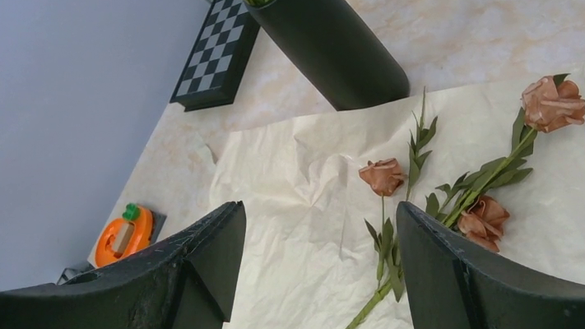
(1) To slide the brown rose at (554, 104) to the horizontal centre of the photo, which way should it move, right or left?
(1) right
(2) left
Solution: (2)
(2) Suppose the image is mirrored so that its top and bottom trade places. Is the brown rose at (554, 104) then on the right or left side?
(1) right
(2) left
Solution: (1)
